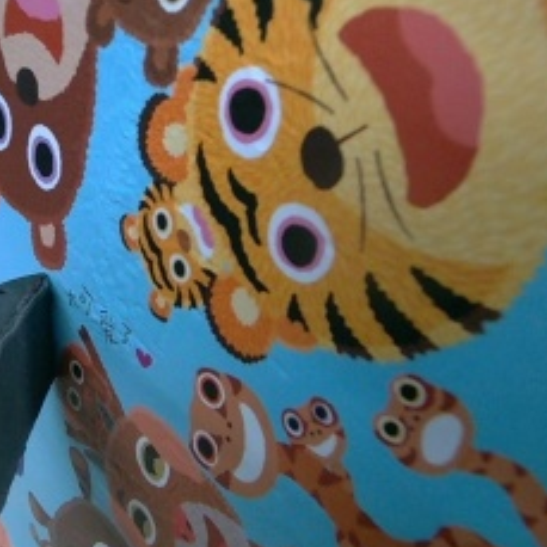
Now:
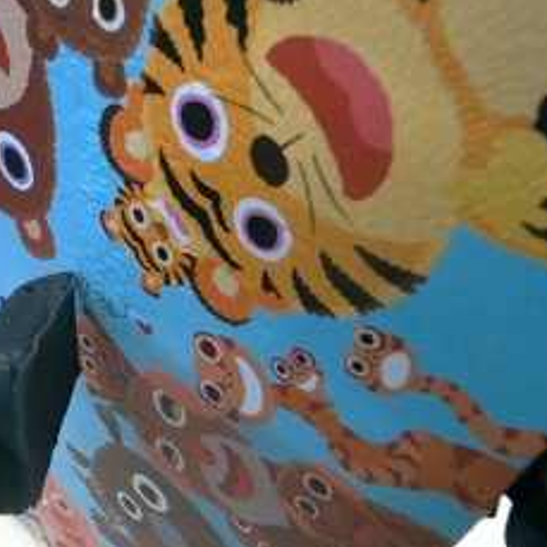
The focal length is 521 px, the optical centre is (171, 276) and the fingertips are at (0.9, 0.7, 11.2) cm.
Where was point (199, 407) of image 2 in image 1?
[186, 464]
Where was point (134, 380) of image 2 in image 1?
[119, 423]
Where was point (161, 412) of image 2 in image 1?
[142, 466]
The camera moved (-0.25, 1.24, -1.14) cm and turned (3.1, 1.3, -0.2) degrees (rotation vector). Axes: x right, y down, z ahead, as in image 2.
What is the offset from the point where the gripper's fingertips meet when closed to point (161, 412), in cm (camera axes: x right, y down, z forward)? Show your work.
Match in image 1: (142, 466)
Lens distortion: small
Without the rotation = (142, 466) rotated by (-3.1, -1.3, 0.2) degrees = (129, 499)
Shift in y = 499 - 412 = 87 px
Pixels from centre = 499 - 276 = 223 px
Depth = (focal length · move down - pixels from centre · move ahead) / shift = (521 · 1.24 - 223 · (-1.14)) / 87 = (646.04 - (-254.22)) / 87 = 900.26 / 87 = 10.3 cm
Right of the camera = (x - centre x) · depth / focal length = (161 - 171) · 10.3 / 521 = -0.2 cm
Down from the camera = (y - centre y) · depth / focal length = (412 - 276) · 10.3 / 521 = 2.7 cm
Offset = (right, down, depth) - fingertips = (-0.2, 2.7, 10.3) - (0.9, 0.7, 11.2) = (-1.1, 2.0, -0.9) cm
Between the fingers? maybe
